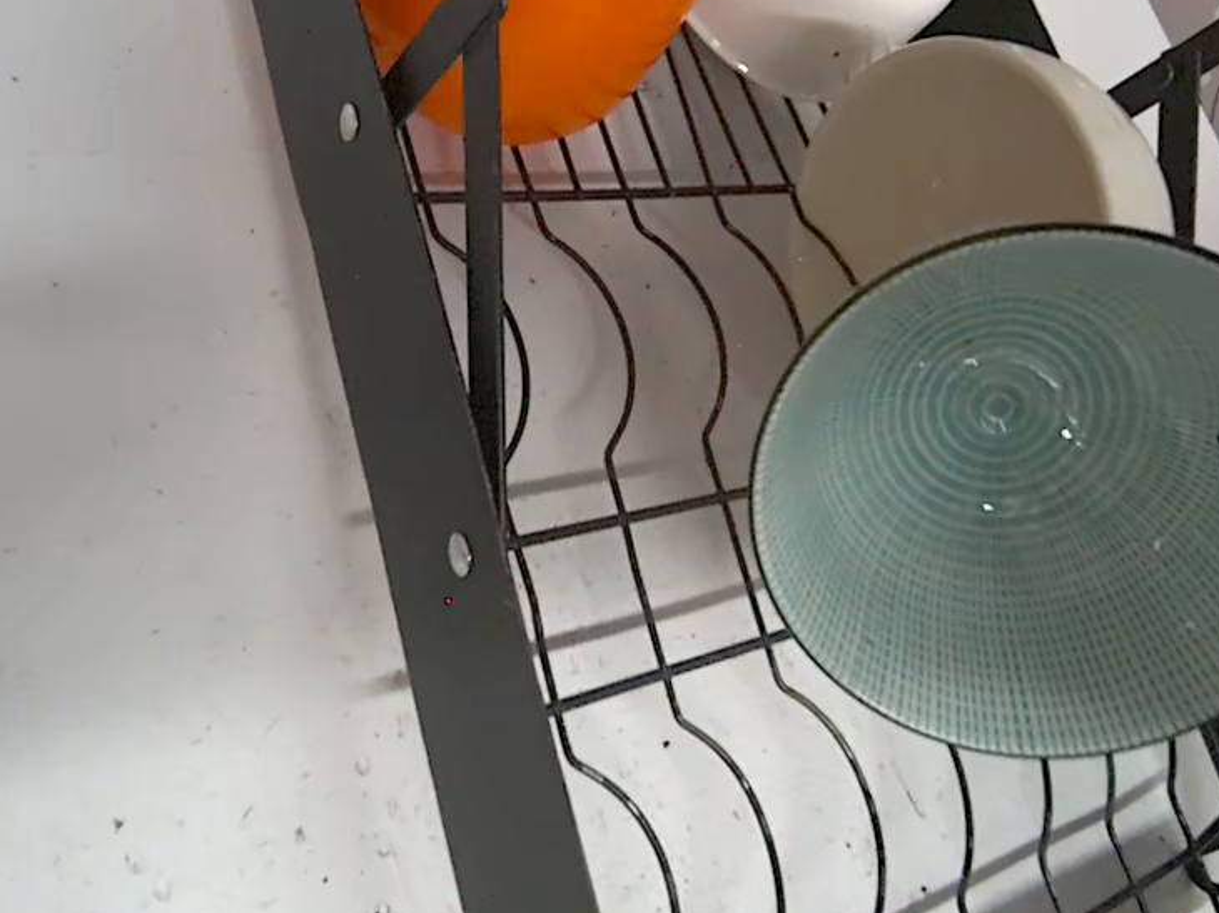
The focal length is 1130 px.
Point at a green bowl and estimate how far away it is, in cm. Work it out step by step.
Pixel: (1016, 496)
Edge pixels: (979, 752), (1111, 224)
Size in pixels = sqrt((1111 - 979)**2 + (752 - 224)**2) = 544 px
Actual size ~ 11.0 cm
Depth = focal length * actual size / size in pixels = 1130 * 11.0 / 544 = 22.8 cm
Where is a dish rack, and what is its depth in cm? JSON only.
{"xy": [428, 468], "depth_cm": 23.7}
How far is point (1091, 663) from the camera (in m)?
0.242
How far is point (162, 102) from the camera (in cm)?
30.5
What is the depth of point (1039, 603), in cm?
24.8
